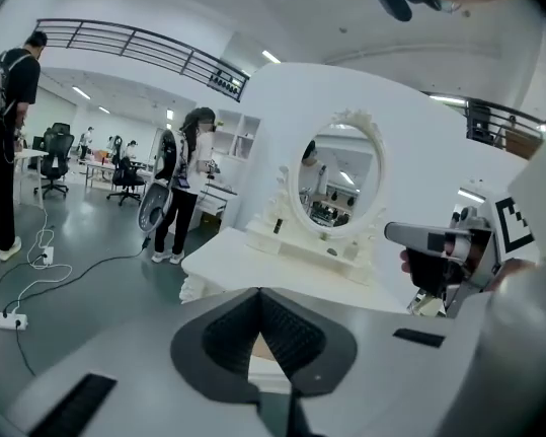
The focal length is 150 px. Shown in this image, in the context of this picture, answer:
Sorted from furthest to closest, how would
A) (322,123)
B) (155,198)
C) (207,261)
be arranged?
(155,198), (322,123), (207,261)

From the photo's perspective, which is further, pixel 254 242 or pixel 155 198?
pixel 155 198

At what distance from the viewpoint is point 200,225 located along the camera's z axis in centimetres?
248.0

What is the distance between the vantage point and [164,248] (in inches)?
57.22

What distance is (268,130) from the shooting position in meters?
2.001

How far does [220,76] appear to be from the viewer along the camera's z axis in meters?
2.827

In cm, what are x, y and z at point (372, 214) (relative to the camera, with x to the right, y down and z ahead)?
(53.8, -1.8, 75.7)

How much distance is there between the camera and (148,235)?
1.269 meters

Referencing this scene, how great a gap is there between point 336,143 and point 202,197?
298.8cm

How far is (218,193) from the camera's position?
6.408ft

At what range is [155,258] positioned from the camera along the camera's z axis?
1.273 meters

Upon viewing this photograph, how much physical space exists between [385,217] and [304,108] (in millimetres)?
1541

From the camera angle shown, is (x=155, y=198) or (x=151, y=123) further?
(x=151, y=123)

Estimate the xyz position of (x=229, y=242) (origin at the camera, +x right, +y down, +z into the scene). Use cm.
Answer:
(-19.6, 11.1, 67.1)

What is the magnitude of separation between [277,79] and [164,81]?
93.94 inches

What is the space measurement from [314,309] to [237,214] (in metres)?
2.232

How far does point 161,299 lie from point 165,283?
0.188 meters

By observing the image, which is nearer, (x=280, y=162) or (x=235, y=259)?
(x=235, y=259)

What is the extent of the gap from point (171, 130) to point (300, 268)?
128.9 cm

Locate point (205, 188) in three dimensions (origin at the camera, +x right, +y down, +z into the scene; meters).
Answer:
(-0.922, -0.412, 1.938)

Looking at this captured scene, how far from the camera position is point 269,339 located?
90 mm

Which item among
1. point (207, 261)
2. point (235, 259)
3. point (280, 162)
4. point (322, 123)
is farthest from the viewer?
point (280, 162)

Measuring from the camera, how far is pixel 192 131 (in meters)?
1.027
